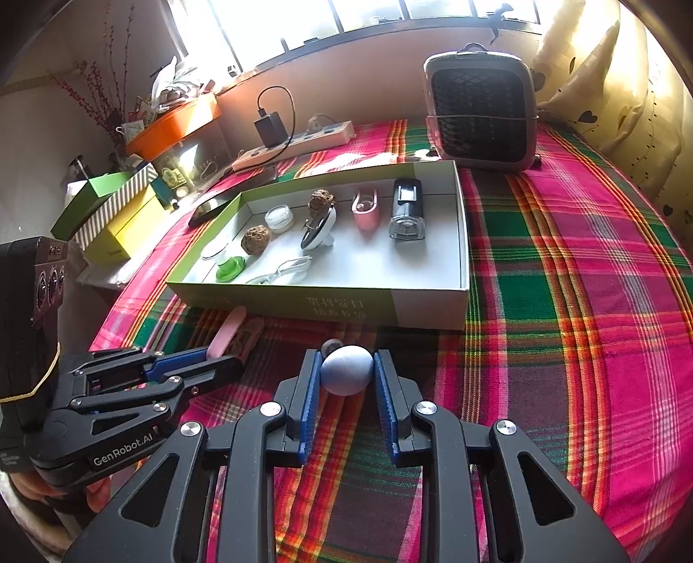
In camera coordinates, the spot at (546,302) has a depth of 13.1 cm.
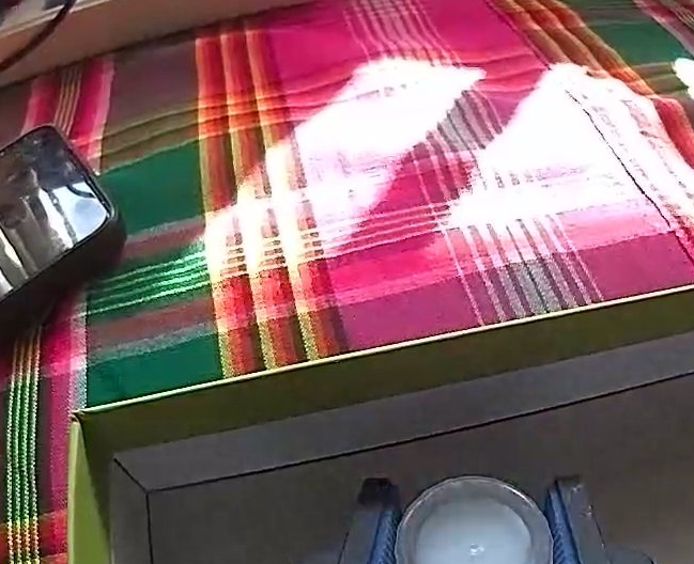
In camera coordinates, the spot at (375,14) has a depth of 25.9 cm.
